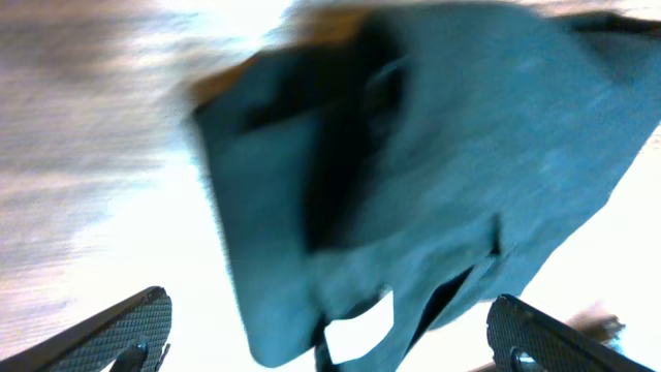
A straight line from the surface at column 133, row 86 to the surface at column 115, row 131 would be 19 millimeters long.
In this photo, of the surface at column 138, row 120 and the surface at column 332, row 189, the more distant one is the surface at column 332, row 189.
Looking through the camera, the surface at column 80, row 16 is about 98 millimeters away.
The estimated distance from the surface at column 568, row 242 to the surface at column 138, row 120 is 355 millimeters.
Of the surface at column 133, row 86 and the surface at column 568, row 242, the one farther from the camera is the surface at column 568, row 242.
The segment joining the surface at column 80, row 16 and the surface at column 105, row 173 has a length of 55 millimeters.
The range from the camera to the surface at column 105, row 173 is 127 millimeters.
